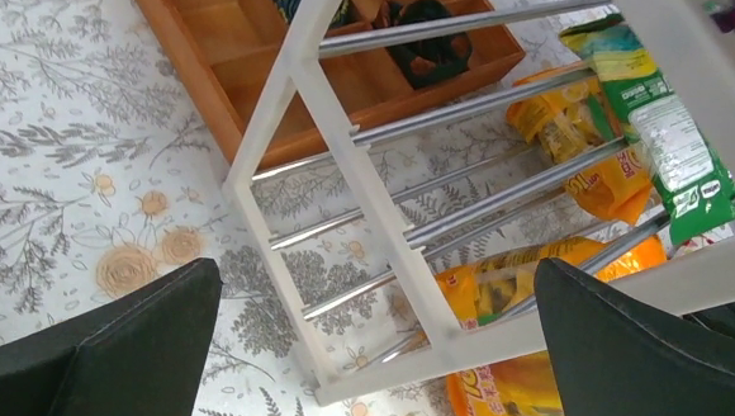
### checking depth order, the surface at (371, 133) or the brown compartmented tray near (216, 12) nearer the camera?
Looks like the surface at (371, 133).

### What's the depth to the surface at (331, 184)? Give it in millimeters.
It's 485 millimeters away.

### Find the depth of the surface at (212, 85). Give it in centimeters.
The surface at (212, 85) sits about 41.6 centimeters away.

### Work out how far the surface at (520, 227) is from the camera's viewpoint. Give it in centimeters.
The depth is 55.5 centimeters.

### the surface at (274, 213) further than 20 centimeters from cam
Yep

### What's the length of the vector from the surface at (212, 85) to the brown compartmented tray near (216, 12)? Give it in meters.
Around 0.124 meters.

